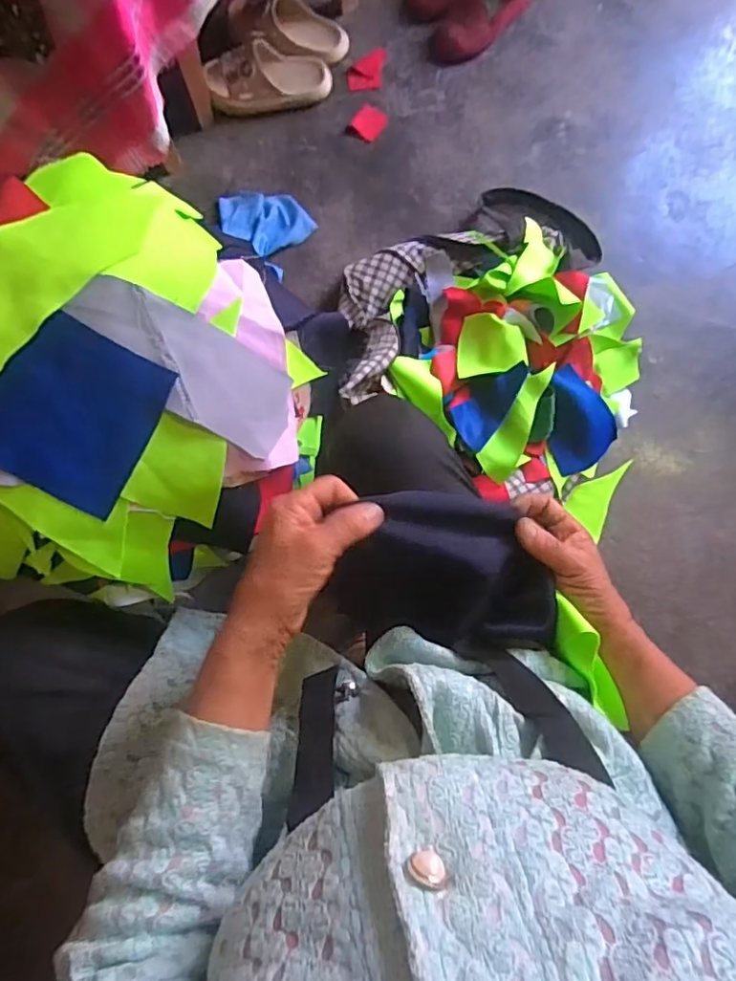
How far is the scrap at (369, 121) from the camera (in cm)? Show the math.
Opposite edges: (378, 108), (358, 138)
Physical size across the view ≈ 6.3 cm
Size in pixels = sqrt((378 - 358)^2 + (138 - 108)^2) = 36 px
Focal length ≈ 570 px
Distance = focal length * physical size / size in pixels = 570 * 6.3 / 36 = 99.8 cm
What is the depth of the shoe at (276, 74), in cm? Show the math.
Opposite edges: (205, 83), (327, 65)
Physical size across the view ≈ 20.6 cm
Size in pixels = sqrt((327 - 205)^2 + (83 - 65)^2) = 123 px
Distance = focal length * physical size / size in pixels = 570 * 20.6 / 123 = 95.5 cm
